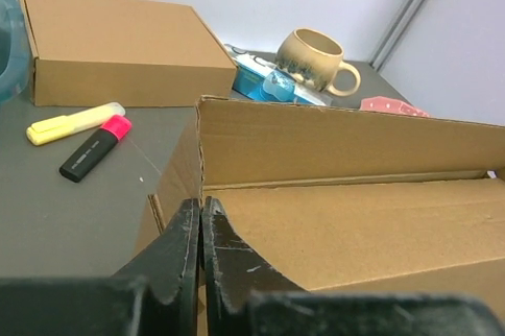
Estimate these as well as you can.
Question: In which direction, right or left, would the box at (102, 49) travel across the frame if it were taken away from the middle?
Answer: left

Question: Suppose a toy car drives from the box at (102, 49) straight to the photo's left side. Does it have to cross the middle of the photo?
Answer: no

